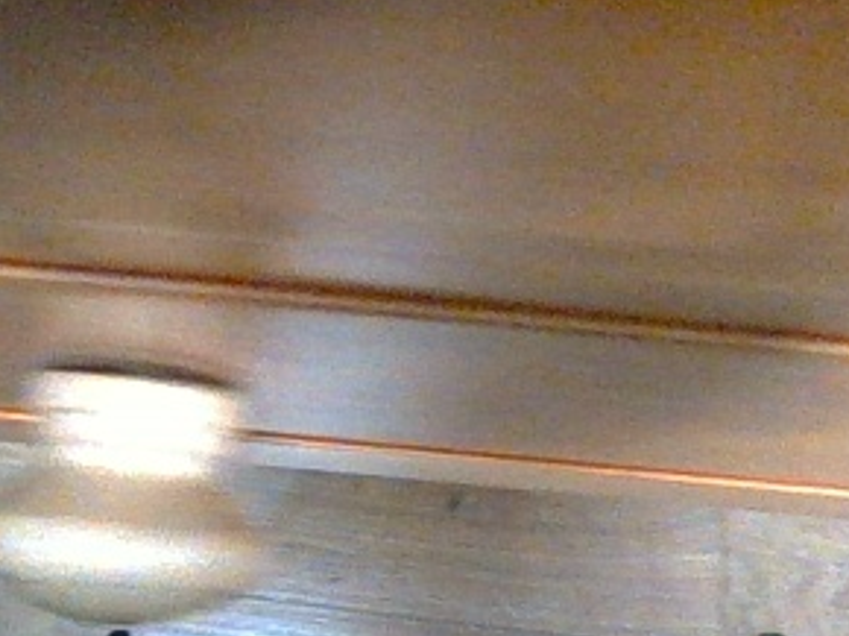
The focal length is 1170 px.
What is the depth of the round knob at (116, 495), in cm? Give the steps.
Actual size ~ 2.2 cm
Opposite edges: (112, 623), (121, 365)
Size in the image = sqrt((121 - 112)**2 + (623 - 365)**2) = 258 px
Distance from the camera = focal length * actual size / size in the image = 1170 * 2.2 / 258 = 10.0 cm
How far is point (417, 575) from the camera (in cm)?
42.5
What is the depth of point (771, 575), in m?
0.424
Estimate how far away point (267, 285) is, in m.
0.084
